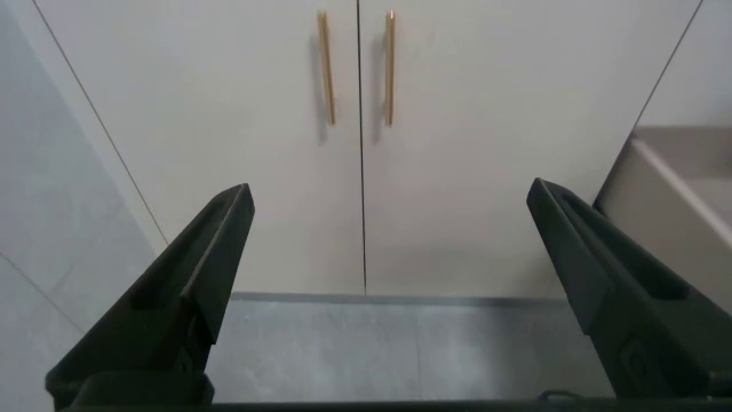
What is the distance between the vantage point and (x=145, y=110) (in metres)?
0.489

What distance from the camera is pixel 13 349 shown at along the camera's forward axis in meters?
0.443

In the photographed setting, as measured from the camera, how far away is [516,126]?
1.663 ft

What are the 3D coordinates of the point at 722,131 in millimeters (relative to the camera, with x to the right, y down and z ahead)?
(503, -114, 511)

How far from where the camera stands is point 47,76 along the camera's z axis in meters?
0.462

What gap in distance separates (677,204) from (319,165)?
50.5 cm

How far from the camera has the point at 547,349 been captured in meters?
0.788

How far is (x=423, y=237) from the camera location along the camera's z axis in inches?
25.80

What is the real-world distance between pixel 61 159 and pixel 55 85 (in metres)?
0.097

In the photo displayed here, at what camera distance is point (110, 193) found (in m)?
0.592

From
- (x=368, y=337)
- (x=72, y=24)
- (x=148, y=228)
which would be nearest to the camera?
(x=72, y=24)

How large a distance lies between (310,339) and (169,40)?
613 millimetres

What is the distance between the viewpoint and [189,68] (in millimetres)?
450

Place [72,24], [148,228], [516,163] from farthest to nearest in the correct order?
[148,228], [516,163], [72,24]

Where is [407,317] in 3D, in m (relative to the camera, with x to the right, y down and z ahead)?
(0.094, 0.239, 0.830)

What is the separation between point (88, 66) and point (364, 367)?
682 millimetres

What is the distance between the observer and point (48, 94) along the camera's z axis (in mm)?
466

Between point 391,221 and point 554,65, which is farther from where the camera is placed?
point 391,221

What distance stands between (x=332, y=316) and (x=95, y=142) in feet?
1.813

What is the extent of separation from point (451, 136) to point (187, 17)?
358mm

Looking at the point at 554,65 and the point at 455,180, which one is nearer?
the point at 554,65

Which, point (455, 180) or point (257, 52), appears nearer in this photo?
point (257, 52)

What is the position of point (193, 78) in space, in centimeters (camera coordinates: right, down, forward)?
(-21.6, -16.7, 45.9)
